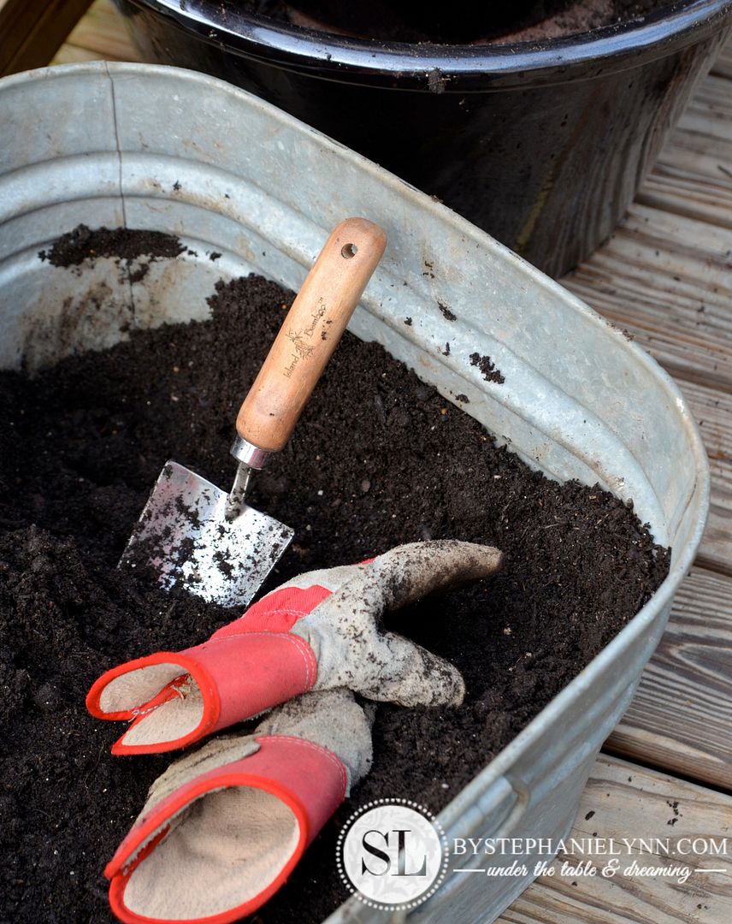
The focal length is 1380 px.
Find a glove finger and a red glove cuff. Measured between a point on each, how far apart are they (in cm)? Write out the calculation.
Glove finger: at (430, 568), depth ≈ 67.9 cm
Red glove cuff: at (216, 680), depth ≈ 59.5 cm
Offset in the image plane ≈ 10.5 cm
Depth offset = 67.9 − 59.5 = 8.4 cm
Total distance = √(offset in the image plane² + depth offset²) = √(10.5² + 8.4²) = 13.4 cm
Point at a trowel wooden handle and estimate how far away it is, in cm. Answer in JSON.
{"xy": [310, 333], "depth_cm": 68.9}
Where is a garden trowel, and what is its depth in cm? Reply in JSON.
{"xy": [264, 426], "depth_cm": 70.3}
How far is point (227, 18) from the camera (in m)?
0.716
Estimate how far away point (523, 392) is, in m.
0.720
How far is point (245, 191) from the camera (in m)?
0.779
